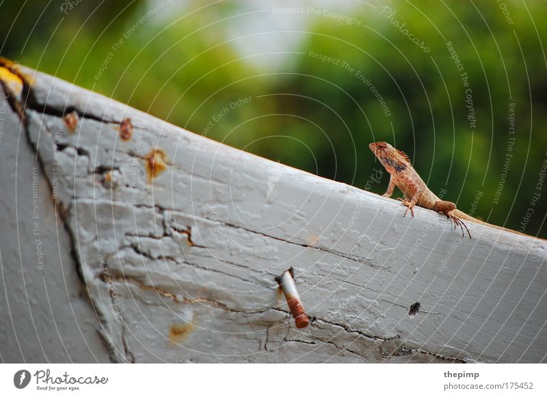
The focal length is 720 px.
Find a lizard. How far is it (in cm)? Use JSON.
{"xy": [415, 186], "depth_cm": 44.1}
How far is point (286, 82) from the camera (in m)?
0.583
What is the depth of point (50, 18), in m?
0.533
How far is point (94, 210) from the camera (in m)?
0.306
